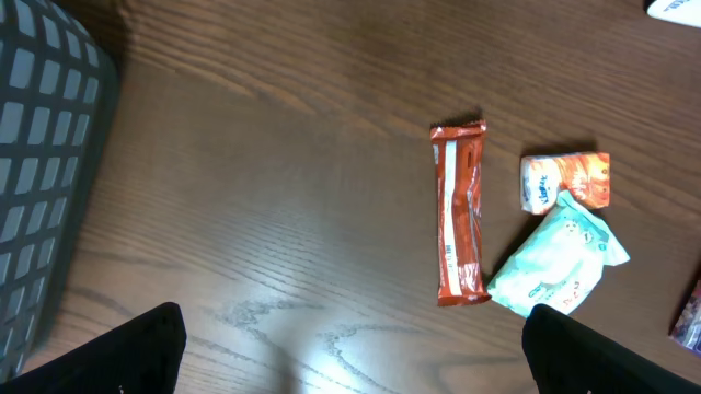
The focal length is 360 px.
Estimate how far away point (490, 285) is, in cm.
35.2
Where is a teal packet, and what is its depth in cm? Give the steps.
Pixel: (549, 275)
Edge pixels: (520, 314), (600, 219)
Size in the image = √((600 − 520)² + (314 − 219)²) = 124 px
True size ≈ 11.6 cm
Depth = focal length × true size ÷ size in the image = 360 × 11.6 ÷ 124 = 33.7 cm
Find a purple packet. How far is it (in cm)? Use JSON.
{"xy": [685, 335], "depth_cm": 36.9}
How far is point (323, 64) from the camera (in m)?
0.343
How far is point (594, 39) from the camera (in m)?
0.346
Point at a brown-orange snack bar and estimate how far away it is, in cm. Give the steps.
Pixel: (458, 141)
Edge pixels: (458, 126), (462, 305)
Size in the image = √((462 − 458)² + (305 − 126)²) = 179 px
True size ≈ 17.8 cm
Depth = focal length × true size ÷ size in the image = 360 × 17.8 ÷ 179 = 35.8 cm
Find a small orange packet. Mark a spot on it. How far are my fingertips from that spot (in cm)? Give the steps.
Where the fingertips would meet: at (348, 323), depth ≈ 9.5 cm
Small orange packet: at (575, 173), depth ≈ 32.6 cm
Forward = object depth − fingertip depth = 32.6 − 9.5 = 23.1 cm
Right of the fingertips ≈ 20.7 cm
Down from the fingertips ≈ -5.6 cm
Total distance = √(forward² + right² + down²) = √(23.1² + 20.7² + (-5.6)²) = 31.5 cm
